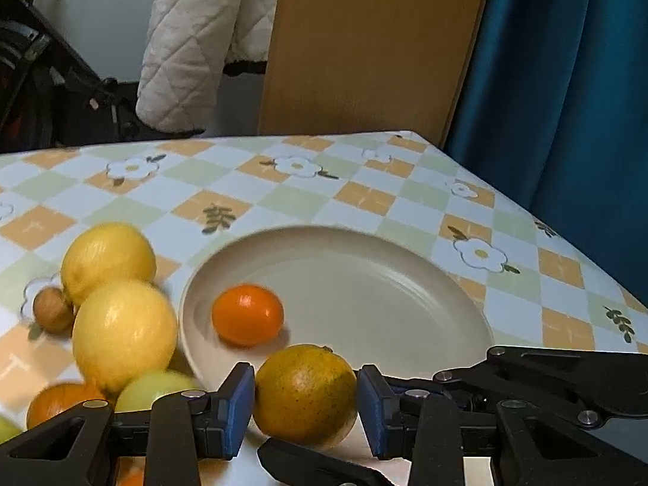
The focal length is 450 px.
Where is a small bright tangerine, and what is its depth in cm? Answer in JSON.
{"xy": [246, 313], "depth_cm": 25.0}
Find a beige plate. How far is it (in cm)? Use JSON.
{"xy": [358, 294], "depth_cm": 31.8}
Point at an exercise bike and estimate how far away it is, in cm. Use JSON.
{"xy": [14, 90], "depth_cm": 94.7}
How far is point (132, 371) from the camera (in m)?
0.202
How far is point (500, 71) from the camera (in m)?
0.597
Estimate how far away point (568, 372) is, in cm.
14.7
